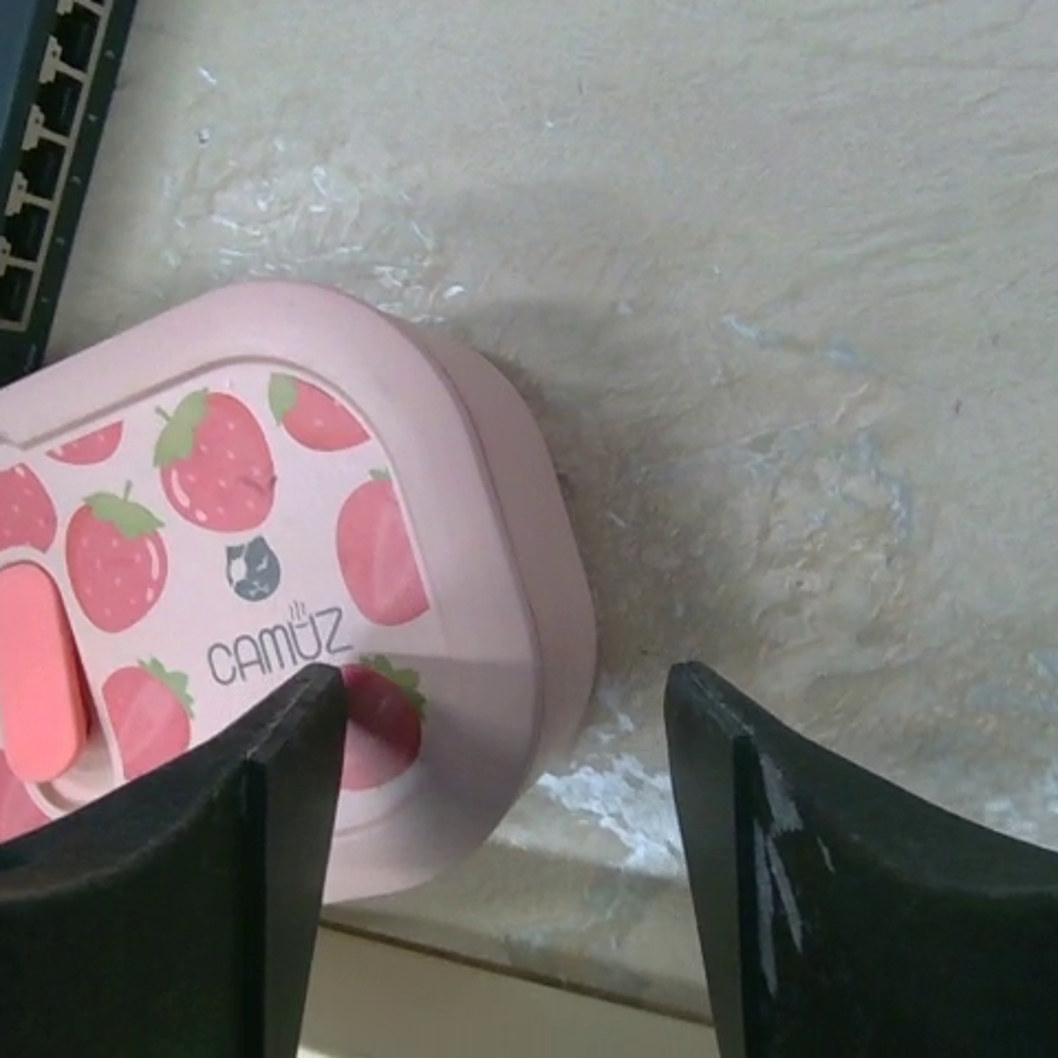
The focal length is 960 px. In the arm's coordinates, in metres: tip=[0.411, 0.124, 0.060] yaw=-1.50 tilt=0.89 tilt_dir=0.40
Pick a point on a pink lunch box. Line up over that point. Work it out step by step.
Pink lunch box: pixel (243, 501)
Spot straight below the gripper: (505, 711)
Error right in the image: about -0.040 m
Error up in the image: about 0.033 m
Image right, in the arm's axes = (cos(yaw), sin(yaw)) = (cos(-1.50), sin(-1.50)) = (0.071, -0.997)
Image up, in the arm's axes = (-sin(yaw), cos(yaw)) = (0.997, 0.071)
Move = error right * image right + error up * image up = -0.040 * (0.071, -0.997) + 0.033 * (0.997, 0.071) = (0.030, 0.042) m
New position = tip + move = (0.411, 0.124) + (0.030, 0.042) = (0.441, 0.166) m
Length of the move = sqrt(0.030^2 + 0.042^2) = 0.052 m
Lined up before moving (within 0.02 m)? 0.052 >= 0.02, so no
